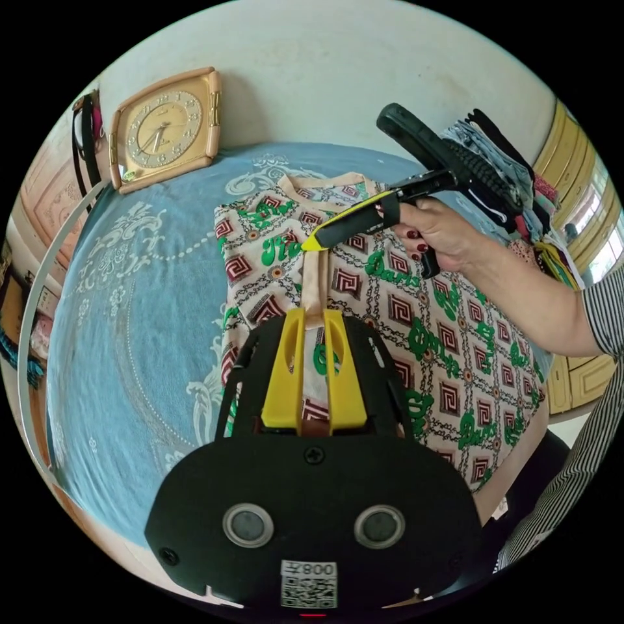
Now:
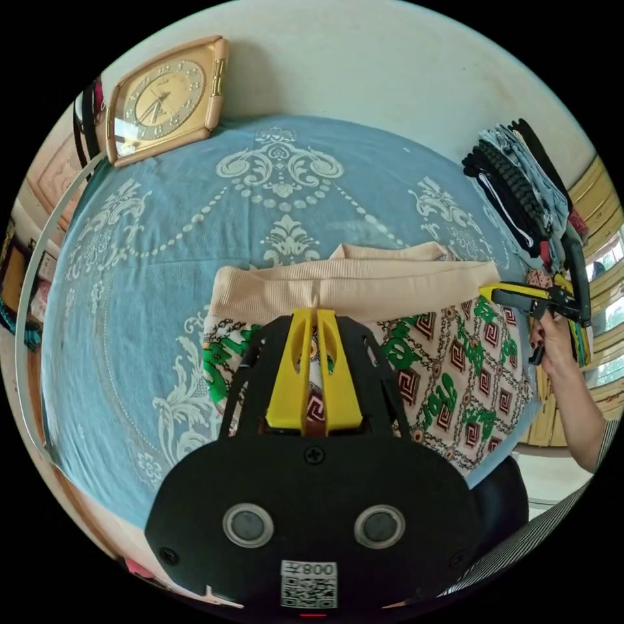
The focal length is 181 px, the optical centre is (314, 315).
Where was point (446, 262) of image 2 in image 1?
moved
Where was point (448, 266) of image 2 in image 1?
moved
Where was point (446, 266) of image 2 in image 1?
moved
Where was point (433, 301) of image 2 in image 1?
moved
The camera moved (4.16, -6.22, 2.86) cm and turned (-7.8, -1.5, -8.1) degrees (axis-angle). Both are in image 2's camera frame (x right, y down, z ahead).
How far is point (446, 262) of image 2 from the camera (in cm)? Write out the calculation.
Match in image 1: it moved, so can't triangulate
Depth ≈ 24.8 cm
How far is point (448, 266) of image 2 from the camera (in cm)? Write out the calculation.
Match in image 1: it moved, so can't triangulate
Depth ≈ 24.5 cm
